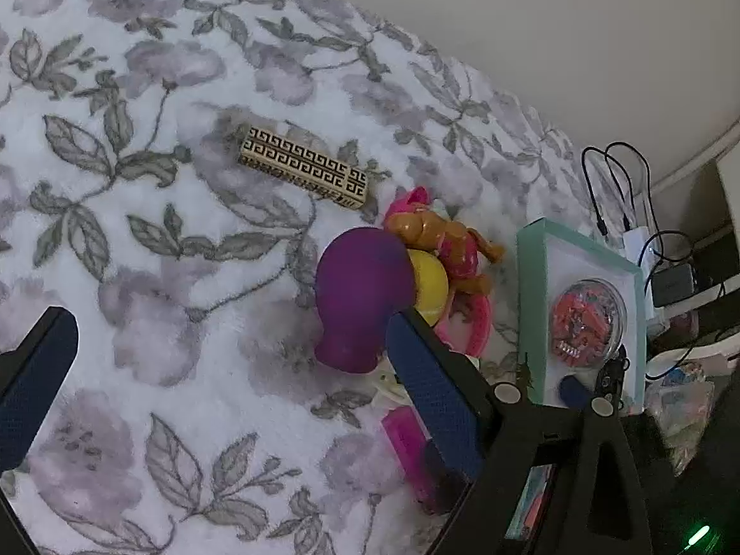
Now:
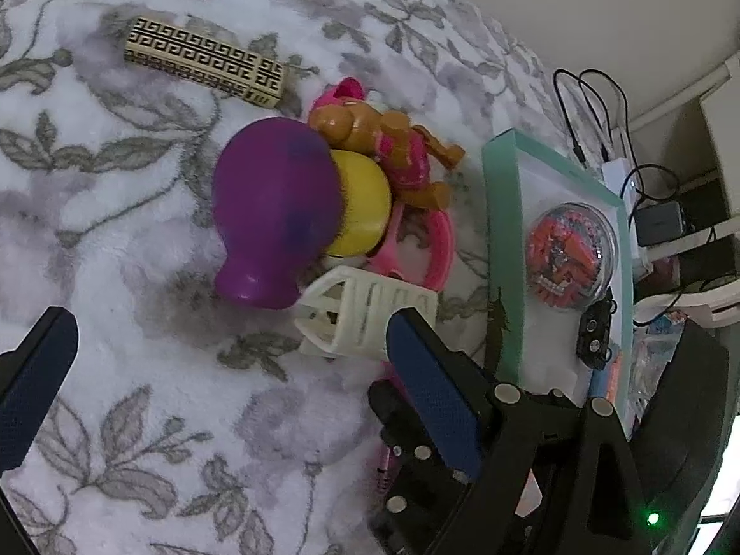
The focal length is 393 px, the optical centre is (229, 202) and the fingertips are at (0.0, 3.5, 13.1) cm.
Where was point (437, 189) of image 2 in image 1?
[483, 279]
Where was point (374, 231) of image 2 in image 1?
[436, 313]
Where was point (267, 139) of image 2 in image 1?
[366, 247]
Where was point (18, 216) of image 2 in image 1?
[151, 294]
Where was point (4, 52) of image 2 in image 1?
[126, 142]
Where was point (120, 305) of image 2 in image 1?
[236, 369]
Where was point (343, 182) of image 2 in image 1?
[416, 277]
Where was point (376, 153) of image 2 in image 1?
[437, 249]
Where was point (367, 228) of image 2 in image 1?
[430, 311]
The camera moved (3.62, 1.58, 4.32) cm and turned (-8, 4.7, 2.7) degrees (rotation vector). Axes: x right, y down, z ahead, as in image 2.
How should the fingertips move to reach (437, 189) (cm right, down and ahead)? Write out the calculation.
In image 1: (483, 279)
Lens distortion: too large to triangulate
Estimated depth ≈ 14.8 cm
Right of the camera ≈ 8.7 cm
Down from the camera ≈ -0.5 cm
From the fingertips = (right, down, depth) - fingertips = (8.7, -0.5, 14.8) - (0.0, 3.5, 13.1) = (8.7, -4.0, 1.7) cm
Between the fingers? no
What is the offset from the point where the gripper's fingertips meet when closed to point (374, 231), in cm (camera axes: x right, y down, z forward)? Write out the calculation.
In image 1: (436, 313)
Lens distortion: too large to triangulate
Estimated depth ≈ 14.6 cm
Right of the camera ≈ 5.7 cm
Down from the camera ≈ 1.1 cm
From the fingertips = (right, down, depth) - fingertips = (5.7, 1.1, 14.6) - (0.0, 3.5, 13.1) = (5.7, -2.4, 1.5) cm
Between the fingers? no
